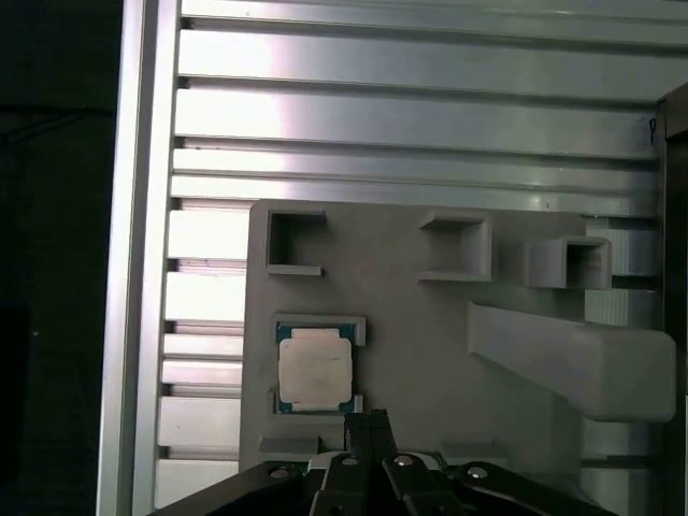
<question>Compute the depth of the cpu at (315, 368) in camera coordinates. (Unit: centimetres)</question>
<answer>25.3 cm</answer>
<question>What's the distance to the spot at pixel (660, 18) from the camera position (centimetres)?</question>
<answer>28.9 cm</answer>
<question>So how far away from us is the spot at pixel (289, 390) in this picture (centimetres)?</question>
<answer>25.3 cm</answer>
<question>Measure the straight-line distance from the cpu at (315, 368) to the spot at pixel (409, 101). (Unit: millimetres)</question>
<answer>182 mm</answer>
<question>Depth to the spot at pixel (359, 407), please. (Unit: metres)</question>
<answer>0.255 m</answer>
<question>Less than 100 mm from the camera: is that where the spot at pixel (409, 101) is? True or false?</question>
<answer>false</answer>
